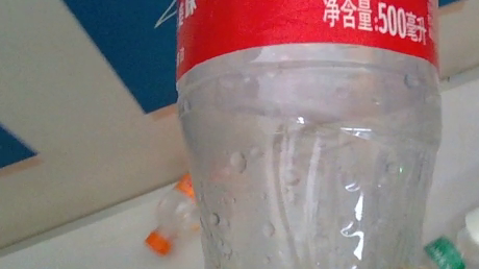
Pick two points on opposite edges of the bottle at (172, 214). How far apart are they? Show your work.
Real size: about 5.4 cm
Opposite edges: (160, 201), (189, 233)
Size in pixels = sqrt((189 - 160)^2 + (233 - 201)^2) = 43 px
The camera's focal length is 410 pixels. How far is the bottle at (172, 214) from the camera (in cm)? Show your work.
Distance from the camera = focal length * real size / size in pixels = 410 * 5.4 / 43 = 51.5 cm
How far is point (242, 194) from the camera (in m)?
0.069
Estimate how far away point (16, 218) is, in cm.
52.2
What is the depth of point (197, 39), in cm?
7.4
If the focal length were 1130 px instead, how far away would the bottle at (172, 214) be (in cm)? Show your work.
Distance from the camera = focal length * real size / size in pixels = 1130 * 5.4 / 43 = 141.9 cm
